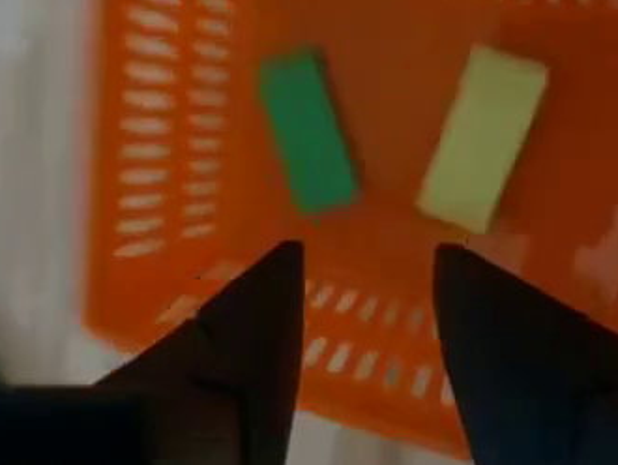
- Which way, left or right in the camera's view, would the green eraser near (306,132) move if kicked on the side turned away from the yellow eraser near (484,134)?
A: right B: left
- A
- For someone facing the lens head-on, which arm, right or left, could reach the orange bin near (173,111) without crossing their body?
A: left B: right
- B
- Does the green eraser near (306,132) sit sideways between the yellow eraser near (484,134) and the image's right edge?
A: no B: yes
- A
